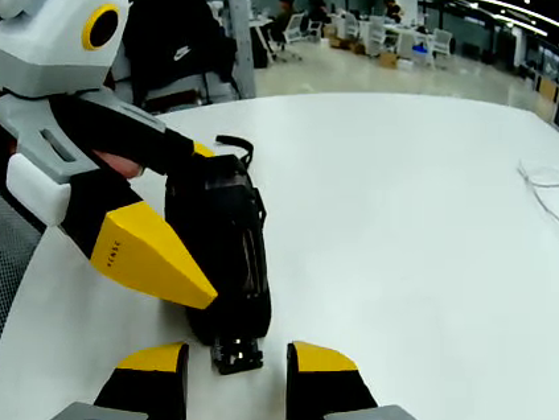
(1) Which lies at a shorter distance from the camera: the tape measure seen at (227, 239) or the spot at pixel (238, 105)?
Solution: That's the tape measure seen at (227, 239).
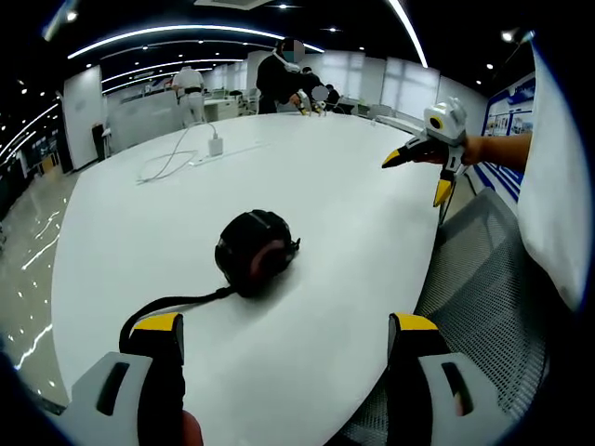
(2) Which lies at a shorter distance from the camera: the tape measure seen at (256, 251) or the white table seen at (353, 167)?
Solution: That's the tape measure.
